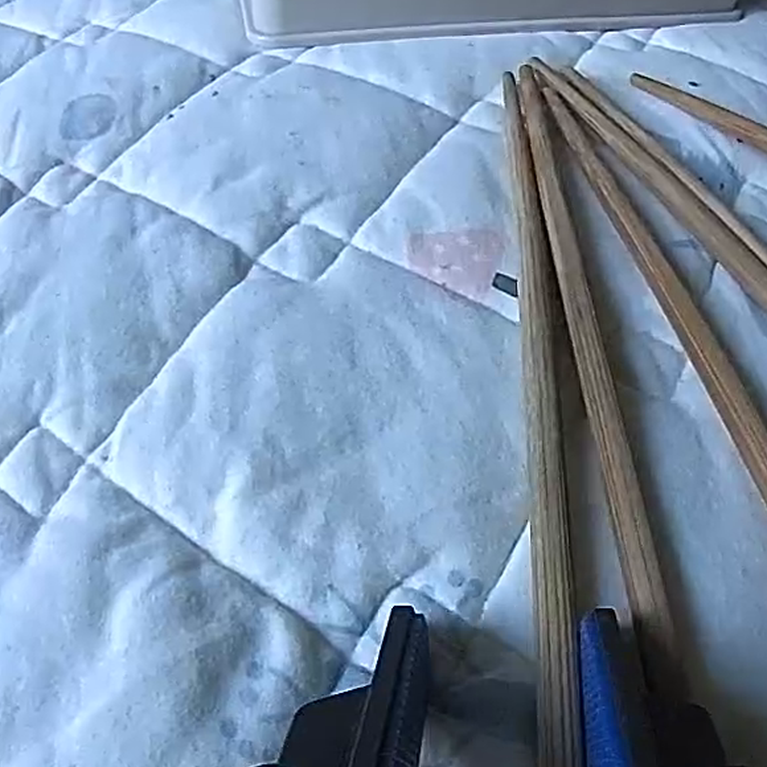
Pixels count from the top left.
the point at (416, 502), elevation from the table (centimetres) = 0
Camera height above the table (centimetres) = 12
